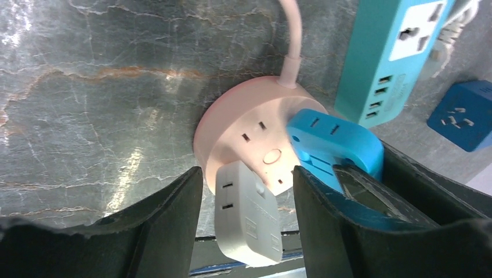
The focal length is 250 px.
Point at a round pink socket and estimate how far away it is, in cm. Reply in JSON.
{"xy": [243, 116], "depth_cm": 14.7}
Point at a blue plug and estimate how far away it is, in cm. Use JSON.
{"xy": [330, 142], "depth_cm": 13.2}
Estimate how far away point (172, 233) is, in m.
0.089
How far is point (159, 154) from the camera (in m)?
0.175
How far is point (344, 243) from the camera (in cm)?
6.6
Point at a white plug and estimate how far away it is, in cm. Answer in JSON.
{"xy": [246, 214], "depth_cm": 14.3}
